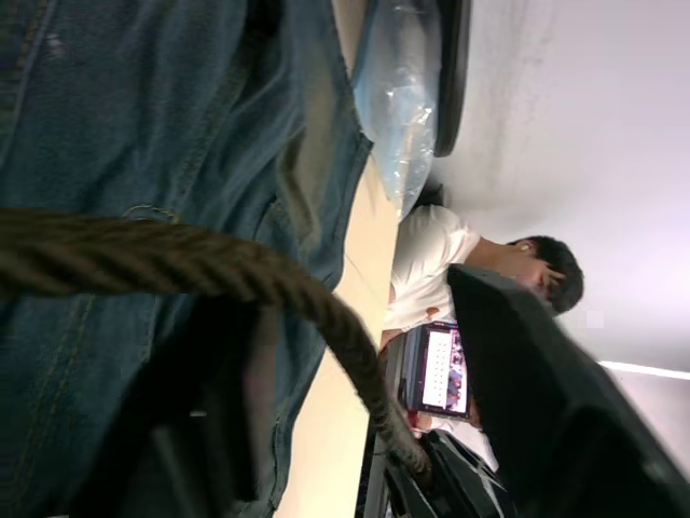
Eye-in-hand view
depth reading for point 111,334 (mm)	173
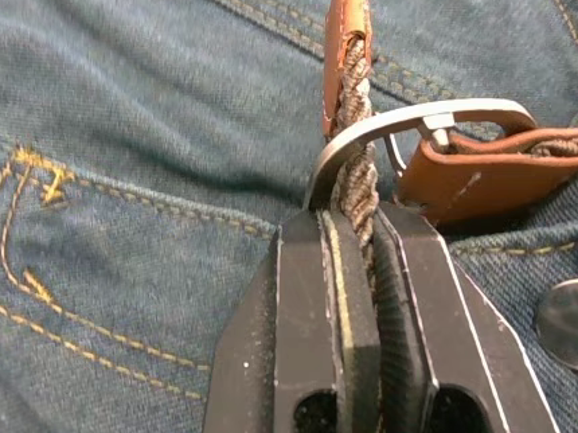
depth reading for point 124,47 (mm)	156
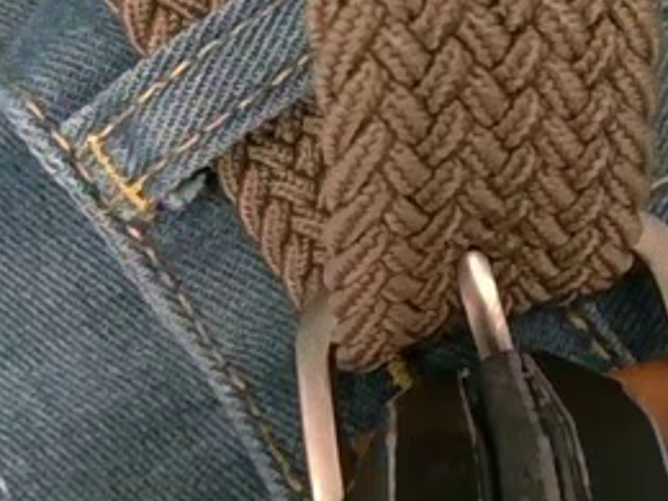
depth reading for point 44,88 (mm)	115
